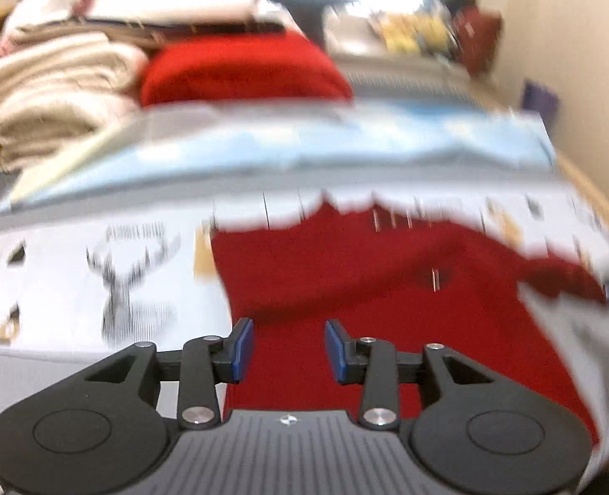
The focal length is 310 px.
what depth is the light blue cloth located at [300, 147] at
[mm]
Somewhere near 721mm.

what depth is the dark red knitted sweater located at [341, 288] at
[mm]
Somewhere near 429mm.

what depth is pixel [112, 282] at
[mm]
Somewhere near 438mm.

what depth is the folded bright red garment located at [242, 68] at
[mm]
Somewhere near 661mm.

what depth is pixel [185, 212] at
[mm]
Somewhere near 561mm.

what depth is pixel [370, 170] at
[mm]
Somewhere near 693mm.

